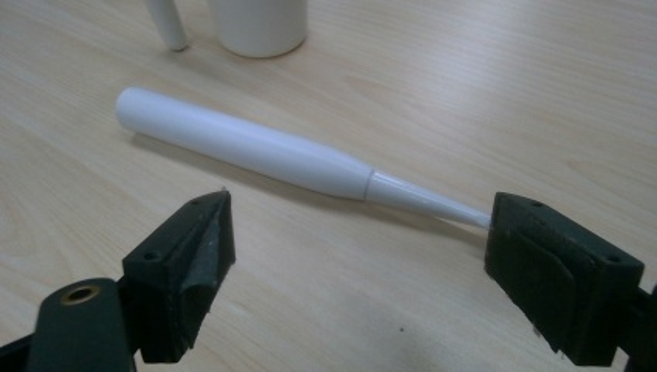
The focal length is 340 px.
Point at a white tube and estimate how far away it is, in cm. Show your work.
Location: (276, 154)
Edge pixels: (296, 183), (309, 140)
Size in pixels = √((309 − 296)² + (183 − 140)²) = 45 px
Real size ≈ 2.3 cm
Distance from the camera = focal length × real size ÷ size in pixels = 340 × 2.3 ÷ 45 = 17.4 cm
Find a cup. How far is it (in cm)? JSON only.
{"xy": [261, 27], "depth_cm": 22.7}
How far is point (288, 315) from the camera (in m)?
0.144
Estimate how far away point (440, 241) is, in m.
0.163
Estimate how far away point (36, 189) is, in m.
0.182
